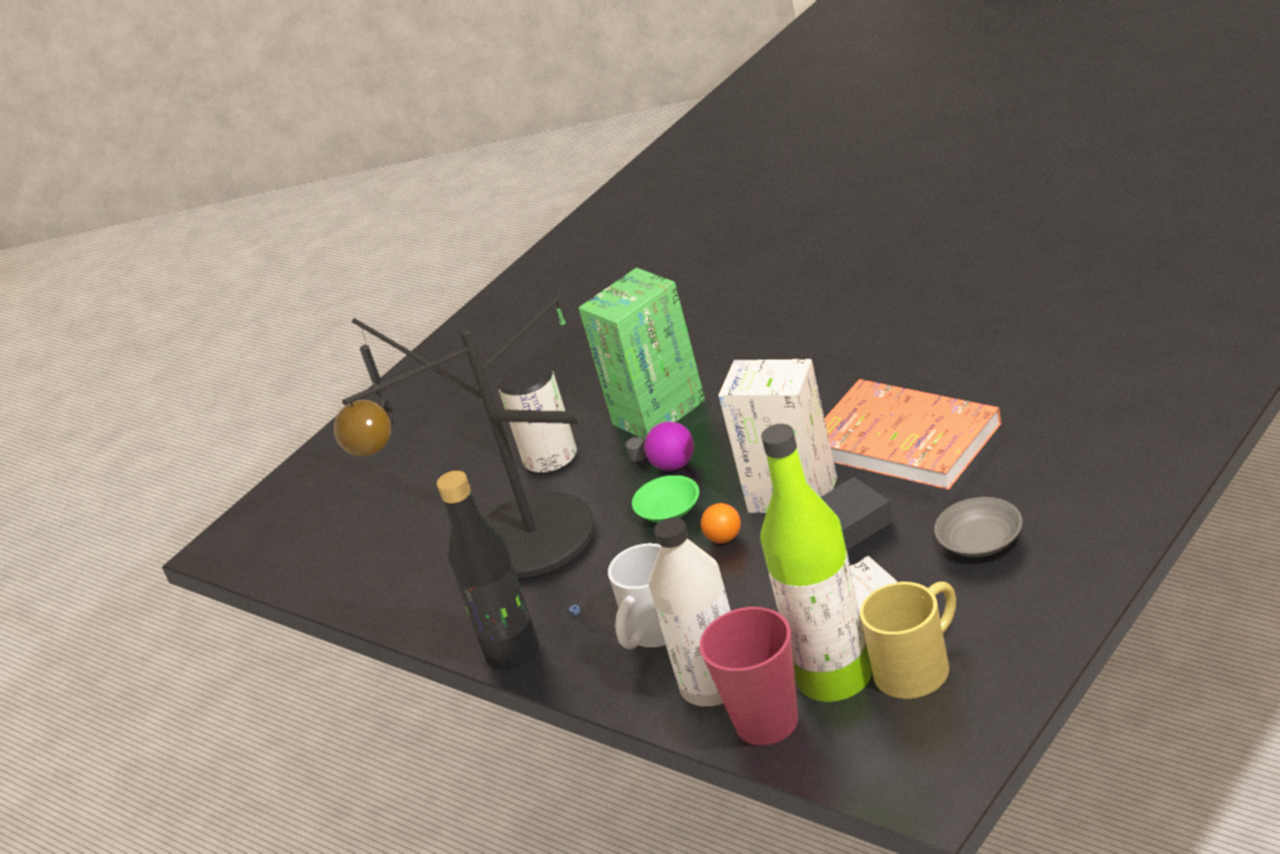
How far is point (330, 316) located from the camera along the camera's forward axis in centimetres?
427.2

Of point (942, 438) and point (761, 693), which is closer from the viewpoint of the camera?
point (761, 693)

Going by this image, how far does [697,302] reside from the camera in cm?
261.5

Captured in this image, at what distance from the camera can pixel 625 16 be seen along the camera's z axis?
4.584 meters

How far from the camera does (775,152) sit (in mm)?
2893

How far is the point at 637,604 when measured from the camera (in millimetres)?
2060

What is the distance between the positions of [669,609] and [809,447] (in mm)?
307

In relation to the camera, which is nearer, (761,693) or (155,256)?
(761,693)

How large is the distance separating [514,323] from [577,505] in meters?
0.453

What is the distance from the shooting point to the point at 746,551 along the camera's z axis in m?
2.184

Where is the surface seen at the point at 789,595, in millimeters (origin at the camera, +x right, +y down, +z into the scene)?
(141, 158, 1898)

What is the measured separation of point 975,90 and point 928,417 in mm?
813

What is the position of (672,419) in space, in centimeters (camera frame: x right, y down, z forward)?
(3.9, -0.9, 240.3)

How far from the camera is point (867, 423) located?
2.281 m

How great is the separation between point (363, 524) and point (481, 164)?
2.410 m

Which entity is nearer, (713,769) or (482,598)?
(713,769)

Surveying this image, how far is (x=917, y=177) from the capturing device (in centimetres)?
274.4
